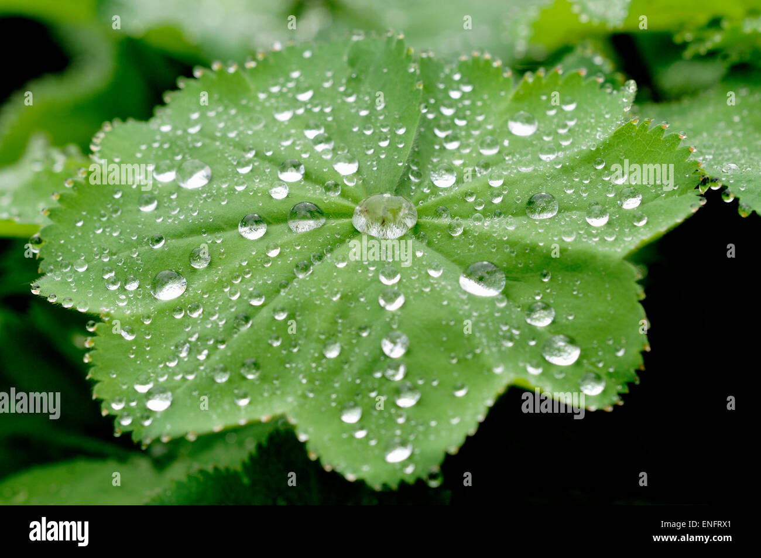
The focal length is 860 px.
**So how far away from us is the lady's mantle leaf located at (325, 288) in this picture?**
Approximately 10.0 centimeters.

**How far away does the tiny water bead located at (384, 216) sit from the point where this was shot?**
Approximately 10.4 centimeters.

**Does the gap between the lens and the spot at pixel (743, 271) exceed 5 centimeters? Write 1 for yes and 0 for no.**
1

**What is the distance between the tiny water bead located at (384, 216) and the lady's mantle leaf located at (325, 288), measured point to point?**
approx 1.2 centimeters

